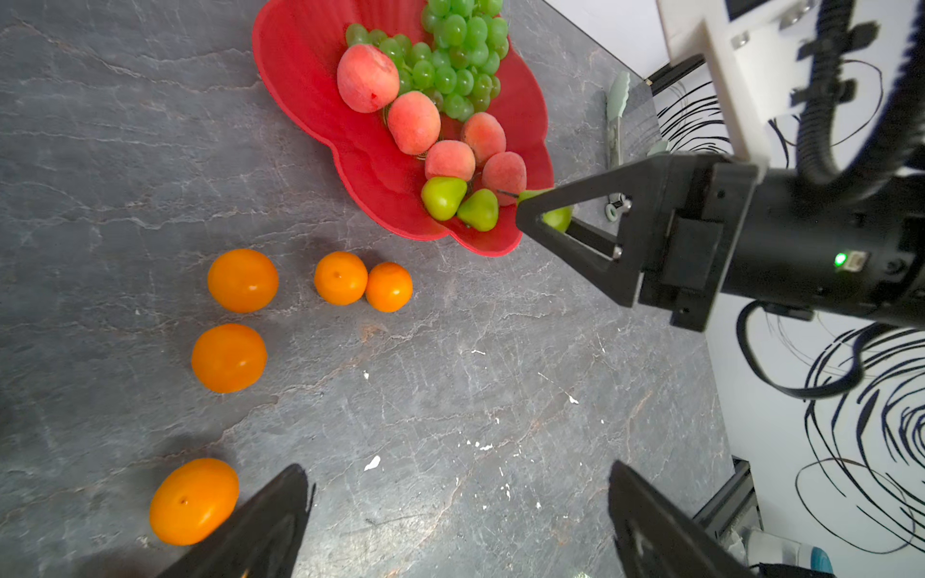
Someone sees this photo reflected in a mirror. Which half, left or right, should they look at to find the part of the red scalloped fruit bowl located at x=300, y=45?
A) right
B) left

A)

If you ran np.fliplr on the photo, which side would the red scalloped fruit bowl located at x=300, y=45 appear on, right or left?
A) left
B) right

B)

